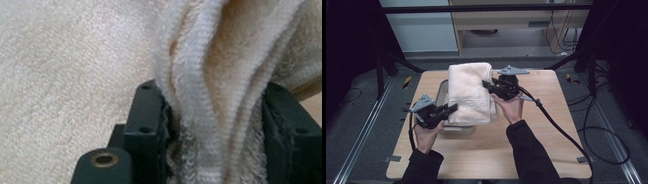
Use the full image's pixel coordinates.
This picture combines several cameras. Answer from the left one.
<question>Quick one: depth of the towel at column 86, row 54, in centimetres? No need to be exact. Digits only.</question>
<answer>13</answer>
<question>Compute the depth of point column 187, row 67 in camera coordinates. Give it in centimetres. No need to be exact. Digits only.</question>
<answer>8</answer>
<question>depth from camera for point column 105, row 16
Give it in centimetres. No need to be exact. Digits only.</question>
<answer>13</answer>
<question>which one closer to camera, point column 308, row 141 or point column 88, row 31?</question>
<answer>point column 308, row 141</answer>
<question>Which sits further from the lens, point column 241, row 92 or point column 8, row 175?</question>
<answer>point column 8, row 175</answer>
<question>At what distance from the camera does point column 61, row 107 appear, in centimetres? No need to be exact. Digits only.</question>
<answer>13</answer>
